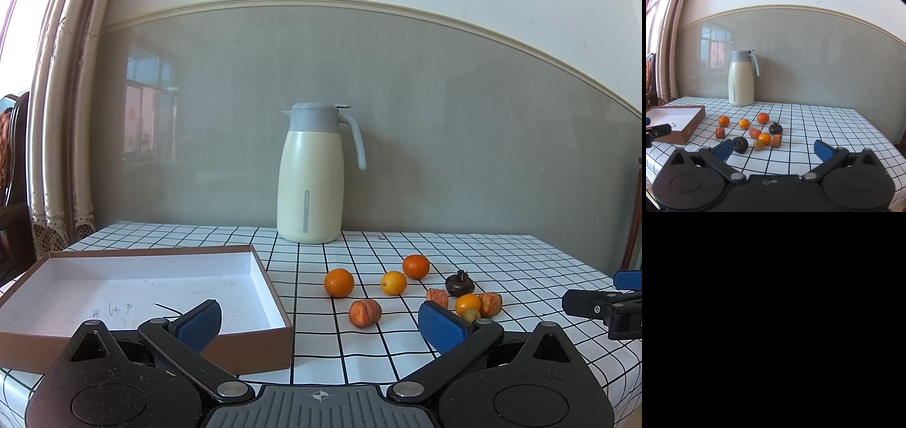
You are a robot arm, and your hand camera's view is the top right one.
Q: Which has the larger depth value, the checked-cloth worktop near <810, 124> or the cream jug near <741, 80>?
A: The cream jug
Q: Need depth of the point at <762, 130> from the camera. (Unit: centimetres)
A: About 40.0 cm
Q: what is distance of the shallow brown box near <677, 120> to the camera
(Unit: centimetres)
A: About 39.1 cm
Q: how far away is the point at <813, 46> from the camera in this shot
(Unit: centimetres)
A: About 59.8 cm
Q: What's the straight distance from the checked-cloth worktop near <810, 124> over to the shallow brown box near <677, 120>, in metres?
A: About 0.542 m
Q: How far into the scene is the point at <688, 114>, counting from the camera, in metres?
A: About 0.446 m
